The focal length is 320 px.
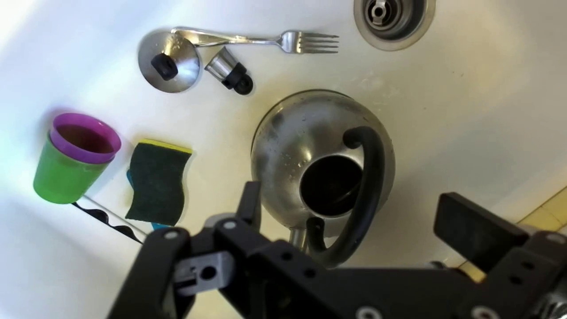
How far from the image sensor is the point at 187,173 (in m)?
0.476

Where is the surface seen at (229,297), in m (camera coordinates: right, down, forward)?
(-0.020, 0.047, 0.113)

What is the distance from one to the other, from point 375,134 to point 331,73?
0.180 meters

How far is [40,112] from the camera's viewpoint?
0.420m

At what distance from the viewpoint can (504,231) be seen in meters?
0.113

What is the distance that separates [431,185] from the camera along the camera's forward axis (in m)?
0.491

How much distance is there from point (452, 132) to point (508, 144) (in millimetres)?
81

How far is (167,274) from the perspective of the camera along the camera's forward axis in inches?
3.54

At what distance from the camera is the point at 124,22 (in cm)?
40.0

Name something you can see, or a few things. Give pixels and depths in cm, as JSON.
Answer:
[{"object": "fork", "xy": [288, 42], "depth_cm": 42.2}, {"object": "sponge", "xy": [157, 181], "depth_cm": 44.9}, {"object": "kettle", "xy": [281, 150], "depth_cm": 36.7}]

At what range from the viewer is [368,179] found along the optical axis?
0.268m

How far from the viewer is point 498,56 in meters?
0.454

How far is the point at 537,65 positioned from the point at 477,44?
85 millimetres

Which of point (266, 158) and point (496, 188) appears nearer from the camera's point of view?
point (266, 158)

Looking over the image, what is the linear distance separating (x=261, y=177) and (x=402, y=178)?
0.751 feet

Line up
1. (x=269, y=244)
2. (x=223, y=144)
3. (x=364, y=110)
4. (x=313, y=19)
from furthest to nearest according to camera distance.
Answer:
1. (x=223, y=144)
2. (x=313, y=19)
3. (x=364, y=110)
4. (x=269, y=244)

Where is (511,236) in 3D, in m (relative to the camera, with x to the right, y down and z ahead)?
(0.076, 0.025, 0.109)

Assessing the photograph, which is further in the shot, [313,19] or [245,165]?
[245,165]
